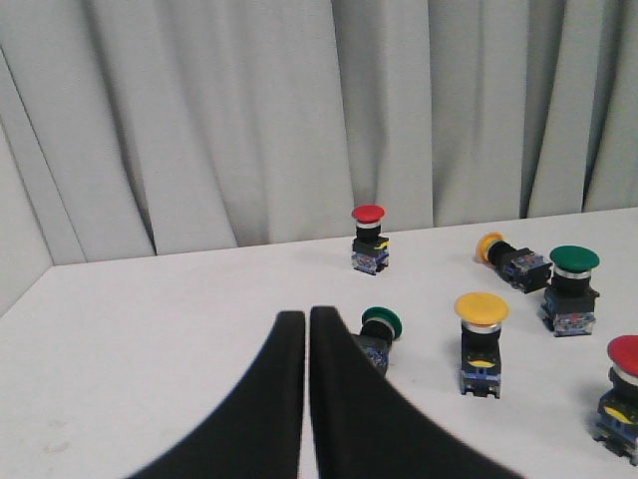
(1) what depth is the yellow button at pixel [502, 258] at
Report lengths in inches.
Solution: 20.7in
(2) How far from the yellow button at pixel [502, 258] is the red button at pixel [367, 240] (inches)?
Solution: 5.8in
(3) The green-capped switch at pixel [377, 333] to the spot at pixel [563, 80], how far (inches)?
Solution: 15.5in
(4) Give the depth of the green-capped switch at pixel [377, 333] relative to the camera. Report lengths in inches.
Solution: 16.6in
(5) What depth would a depth sensor at the camera report for the red button at pixel [367, 240] (inches)?
Solution: 22.1in
(6) What's the z-distance of the spot at pixel [387, 180] from the camera (inches)?
Solution: 25.2in
(7) For this photo, is the spot at pixel [70, 315] or the spot at pixel [118, 247] closer to the camera?
Solution: The spot at pixel [70, 315]
